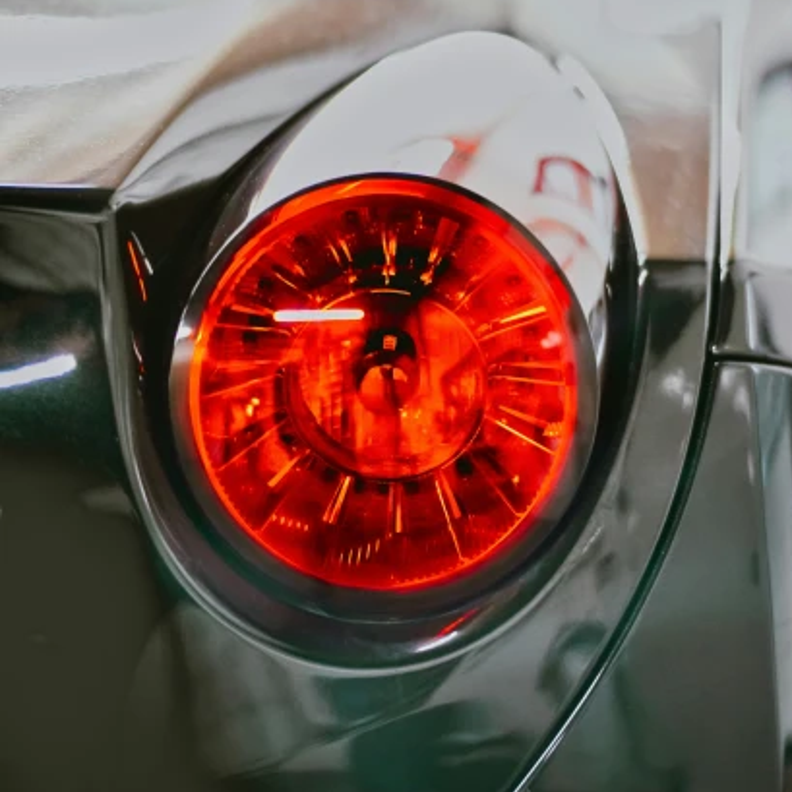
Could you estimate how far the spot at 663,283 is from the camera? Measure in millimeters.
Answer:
682 mm from the camera.
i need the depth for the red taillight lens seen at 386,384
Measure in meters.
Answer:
Approximately 0.648 m.
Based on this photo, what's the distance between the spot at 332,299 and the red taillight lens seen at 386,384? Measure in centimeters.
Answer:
About 3.2 cm, straight-line.
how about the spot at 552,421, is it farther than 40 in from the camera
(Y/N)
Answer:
N.
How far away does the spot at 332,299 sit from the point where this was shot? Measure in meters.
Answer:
Depth: 0.647 m.
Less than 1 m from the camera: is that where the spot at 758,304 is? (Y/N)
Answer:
Y.
